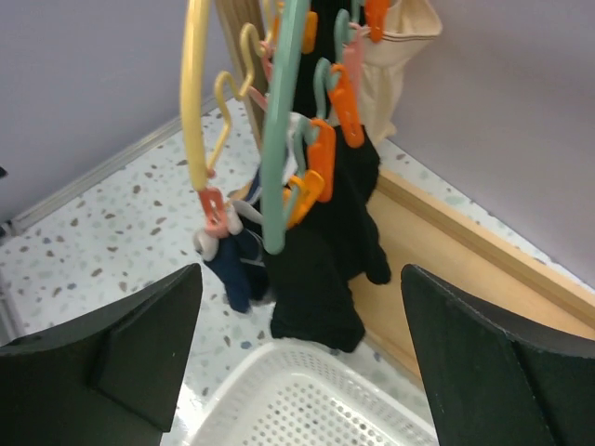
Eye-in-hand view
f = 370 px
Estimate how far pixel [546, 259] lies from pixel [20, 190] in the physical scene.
97.0 cm
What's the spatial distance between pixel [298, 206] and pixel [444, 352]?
19.4 cm
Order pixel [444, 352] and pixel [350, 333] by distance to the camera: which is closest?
pixel [444, 352]
